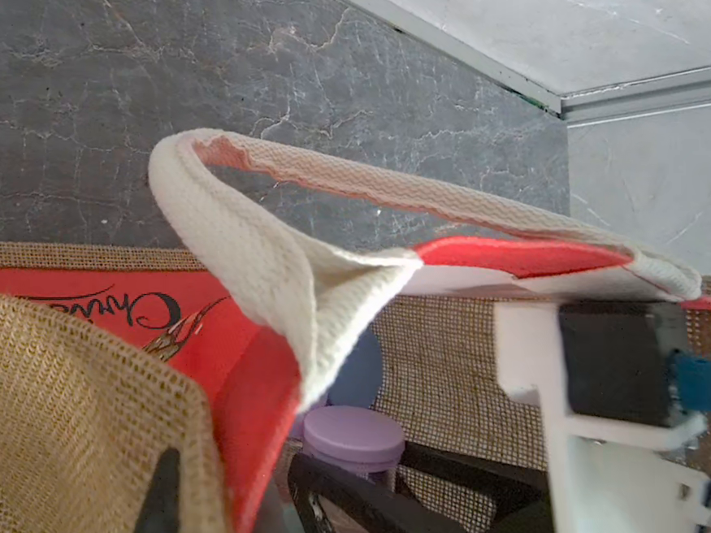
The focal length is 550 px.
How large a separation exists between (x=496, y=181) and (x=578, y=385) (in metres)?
0.460

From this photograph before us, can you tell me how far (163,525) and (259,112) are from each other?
33.3 cm

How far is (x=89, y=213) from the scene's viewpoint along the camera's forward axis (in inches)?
11.11

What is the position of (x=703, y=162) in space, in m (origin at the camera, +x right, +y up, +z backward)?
(0.380, 0.121, -0.738)

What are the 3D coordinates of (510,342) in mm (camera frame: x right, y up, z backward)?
(45, -20, -197)

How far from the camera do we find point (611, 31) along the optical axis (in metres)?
0.607

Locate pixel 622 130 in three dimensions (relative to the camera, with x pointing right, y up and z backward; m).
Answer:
(0.318, 0.167, -0.775)

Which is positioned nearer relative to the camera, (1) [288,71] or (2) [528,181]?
(1) [288,71]

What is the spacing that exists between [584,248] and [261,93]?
0.270 metres

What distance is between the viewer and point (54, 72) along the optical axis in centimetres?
26.1

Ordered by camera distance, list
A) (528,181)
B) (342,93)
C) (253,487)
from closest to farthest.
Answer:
(253,487) → (342,93) → (528,181)

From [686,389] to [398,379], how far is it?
0.134 metres

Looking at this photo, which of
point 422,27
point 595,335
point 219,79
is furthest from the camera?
point 422,27

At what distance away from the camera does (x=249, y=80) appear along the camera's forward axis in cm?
36.9

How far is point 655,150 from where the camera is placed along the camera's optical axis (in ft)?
2.494

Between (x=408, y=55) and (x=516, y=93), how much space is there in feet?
0.668

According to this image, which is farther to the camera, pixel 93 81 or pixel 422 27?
pixel 422 27

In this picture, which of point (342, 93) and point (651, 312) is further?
point (342, 93)

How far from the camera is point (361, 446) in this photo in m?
0.255

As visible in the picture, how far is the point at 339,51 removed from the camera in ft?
1.452

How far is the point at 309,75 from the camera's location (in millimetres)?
416

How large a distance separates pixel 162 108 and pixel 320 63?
0.155 meters

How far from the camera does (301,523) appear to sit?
0.234 m
